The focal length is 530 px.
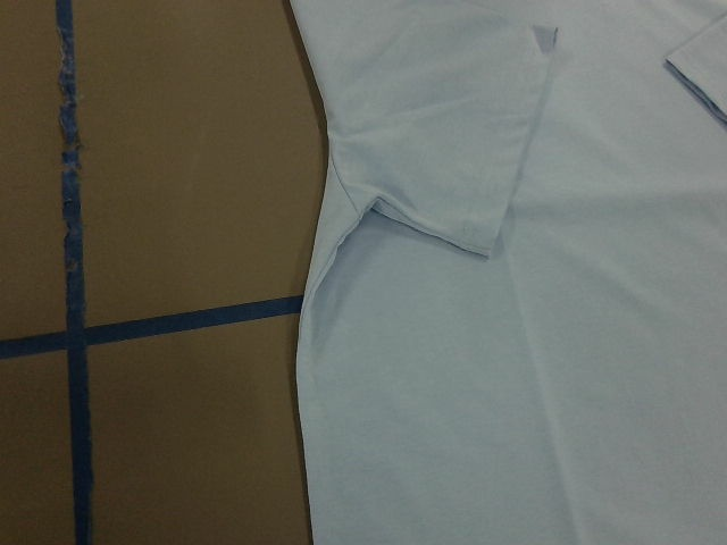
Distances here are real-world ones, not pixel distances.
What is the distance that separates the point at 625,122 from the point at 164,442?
360 millimetres

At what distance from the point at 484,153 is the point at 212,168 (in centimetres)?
17.4

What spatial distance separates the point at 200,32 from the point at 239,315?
0.194m

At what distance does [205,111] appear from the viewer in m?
0.332

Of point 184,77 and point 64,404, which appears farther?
point 184,77

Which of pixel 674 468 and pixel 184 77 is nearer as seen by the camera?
pixel 674 468

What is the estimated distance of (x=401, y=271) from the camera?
1.041ft

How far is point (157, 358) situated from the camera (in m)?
0.285

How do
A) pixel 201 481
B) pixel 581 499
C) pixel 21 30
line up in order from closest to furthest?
pixel 201 481 → pixel 581 499 → pixel 21 30

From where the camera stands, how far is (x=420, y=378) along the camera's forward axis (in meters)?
0.300

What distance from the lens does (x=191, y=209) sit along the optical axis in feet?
1.024

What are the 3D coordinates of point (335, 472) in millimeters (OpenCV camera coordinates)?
(-15, 104, 279)

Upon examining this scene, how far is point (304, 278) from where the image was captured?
309mm

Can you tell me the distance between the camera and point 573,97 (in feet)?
1.219

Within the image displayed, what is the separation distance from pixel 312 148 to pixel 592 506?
0.265 m

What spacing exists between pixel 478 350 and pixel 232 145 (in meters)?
0.195

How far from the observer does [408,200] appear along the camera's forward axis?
13.01 inches

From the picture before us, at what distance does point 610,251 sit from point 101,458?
0.318 metres

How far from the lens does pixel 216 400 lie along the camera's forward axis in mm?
283

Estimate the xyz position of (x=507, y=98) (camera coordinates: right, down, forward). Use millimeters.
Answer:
(99, -122, 364)

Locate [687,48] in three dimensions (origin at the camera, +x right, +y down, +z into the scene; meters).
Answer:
(0.244, -0.171, 0.396)

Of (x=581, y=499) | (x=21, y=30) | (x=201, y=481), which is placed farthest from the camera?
(x=21, y=30)

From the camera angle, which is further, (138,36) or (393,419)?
(138,36)
